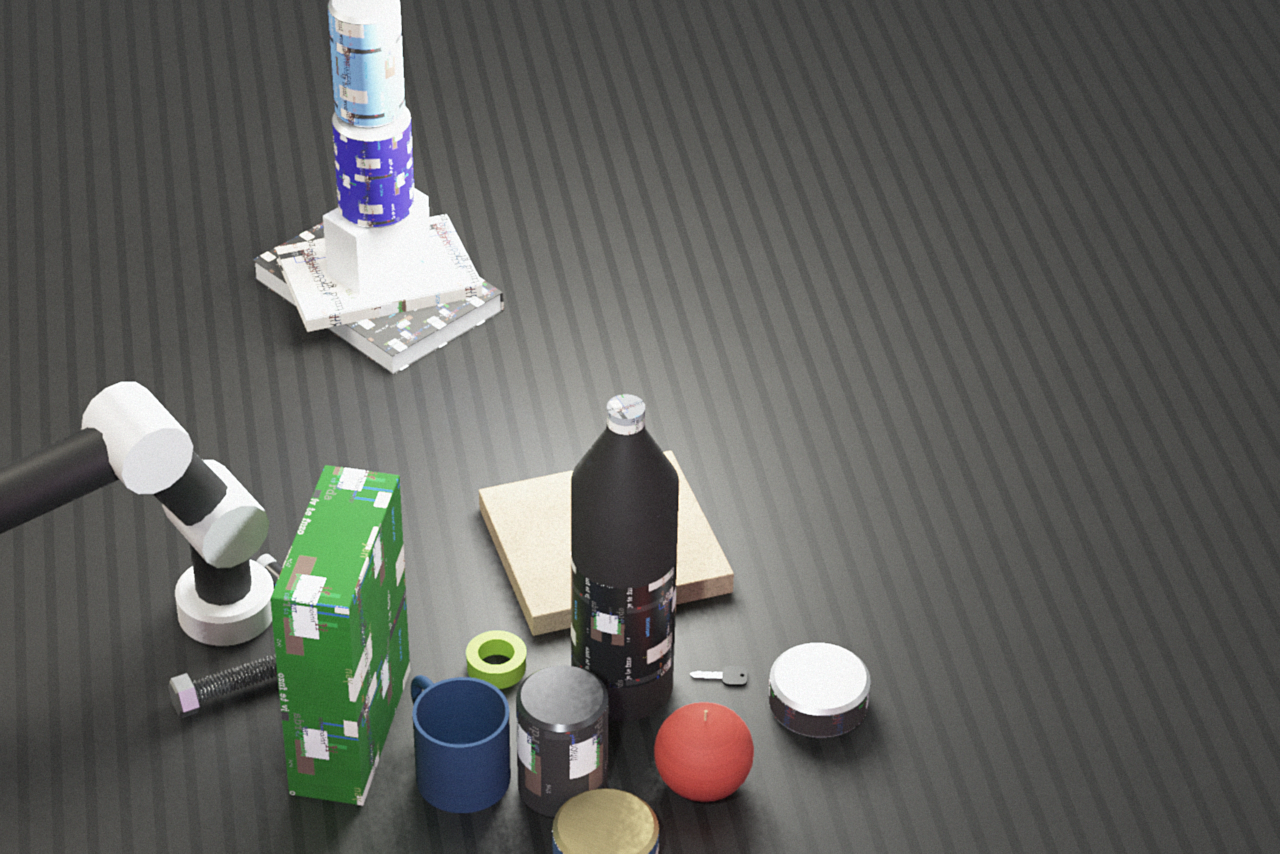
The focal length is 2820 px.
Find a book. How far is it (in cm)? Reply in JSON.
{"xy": [387, 297], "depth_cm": 276.5}
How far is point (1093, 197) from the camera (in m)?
2.977
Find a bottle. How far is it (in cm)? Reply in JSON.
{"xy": [625, 563], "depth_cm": 227.1}
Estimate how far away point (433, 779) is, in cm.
229.2
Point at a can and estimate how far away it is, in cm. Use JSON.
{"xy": [374, 172], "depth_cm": 268.3}
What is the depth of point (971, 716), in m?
2.400
